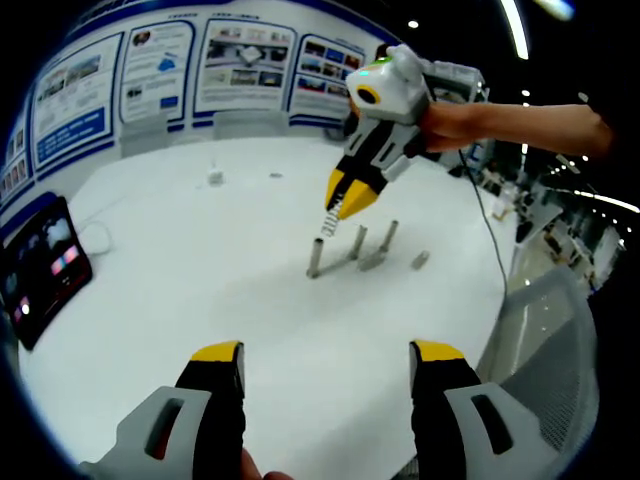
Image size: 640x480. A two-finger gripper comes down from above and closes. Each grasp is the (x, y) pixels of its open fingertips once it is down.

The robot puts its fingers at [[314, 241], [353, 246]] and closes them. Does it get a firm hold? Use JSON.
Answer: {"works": false, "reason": "finger_hits_object"}

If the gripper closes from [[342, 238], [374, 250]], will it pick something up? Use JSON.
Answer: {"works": true}

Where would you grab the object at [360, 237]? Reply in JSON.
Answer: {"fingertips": [[341, 240], [374, 248]]}

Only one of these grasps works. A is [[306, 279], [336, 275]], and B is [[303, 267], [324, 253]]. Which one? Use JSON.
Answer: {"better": "B", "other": "misses"}

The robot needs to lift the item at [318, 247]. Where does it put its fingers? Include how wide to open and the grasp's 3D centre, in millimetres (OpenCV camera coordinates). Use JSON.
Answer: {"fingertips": [[301, 257], [327, 262]], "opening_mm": 33, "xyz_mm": [-11, 18, 263]}

